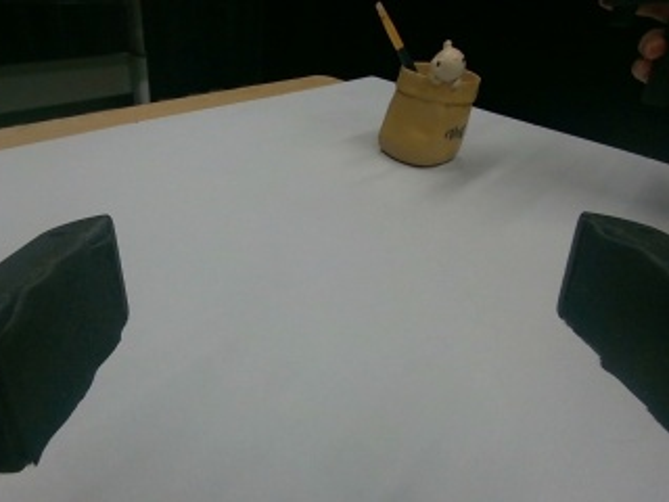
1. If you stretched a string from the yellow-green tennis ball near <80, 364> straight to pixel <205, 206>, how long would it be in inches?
I can't see the yellow-green tennis ball here.
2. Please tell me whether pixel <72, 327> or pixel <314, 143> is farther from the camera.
pixel <314, 143>
